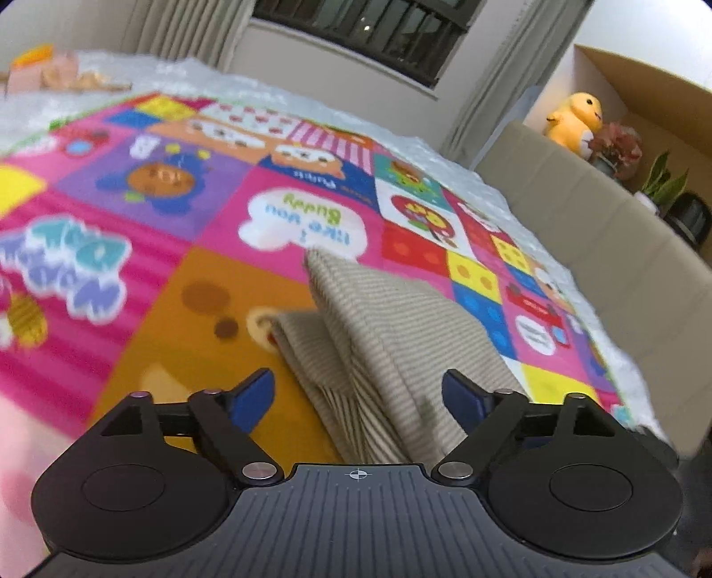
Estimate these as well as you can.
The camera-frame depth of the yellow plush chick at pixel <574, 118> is 41 inches.
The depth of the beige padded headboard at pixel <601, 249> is 30 inches.
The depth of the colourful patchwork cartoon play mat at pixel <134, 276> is 8 inches.
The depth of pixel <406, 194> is 25 inches.
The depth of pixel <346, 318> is 6 inches.
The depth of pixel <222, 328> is 9 inches.
